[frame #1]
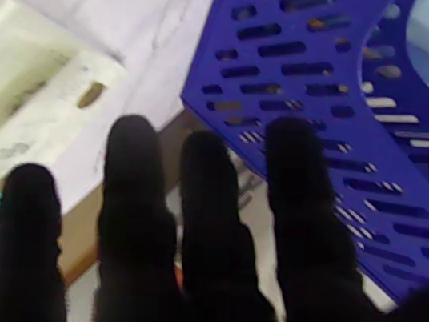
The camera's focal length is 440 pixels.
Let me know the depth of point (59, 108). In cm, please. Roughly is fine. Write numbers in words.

Thirty-two centimetres.

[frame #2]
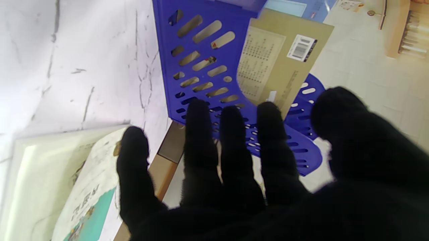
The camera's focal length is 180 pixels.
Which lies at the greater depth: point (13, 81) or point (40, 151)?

Point (40, 151).

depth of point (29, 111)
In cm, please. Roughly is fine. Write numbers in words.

Fifteen centimetres.

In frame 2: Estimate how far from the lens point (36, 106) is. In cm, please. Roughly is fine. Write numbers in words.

Sixteen centimetres.

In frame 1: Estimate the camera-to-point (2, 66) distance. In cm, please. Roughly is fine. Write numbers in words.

Twenty-four centimetres.

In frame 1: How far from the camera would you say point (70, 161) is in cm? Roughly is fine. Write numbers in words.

Forty centimetres.

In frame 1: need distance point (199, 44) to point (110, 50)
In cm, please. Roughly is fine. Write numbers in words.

Eleven centimetres.

